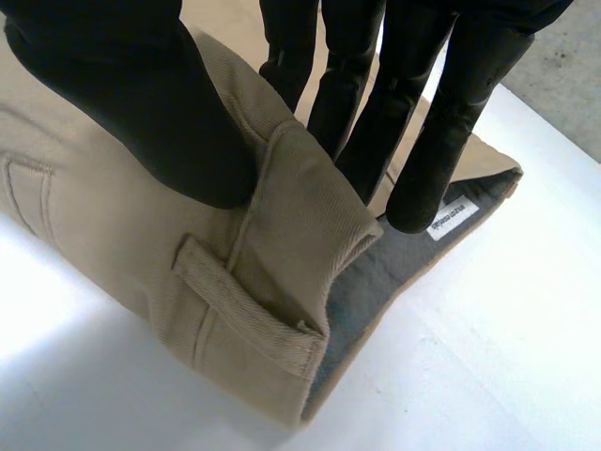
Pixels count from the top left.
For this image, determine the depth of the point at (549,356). around 0.227 m
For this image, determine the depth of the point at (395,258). around 0.213 m
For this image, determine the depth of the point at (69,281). around 0.146 m
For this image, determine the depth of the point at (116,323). around 0.144 m
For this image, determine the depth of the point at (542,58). around 0.562 m
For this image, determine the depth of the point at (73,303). around 0.142 m
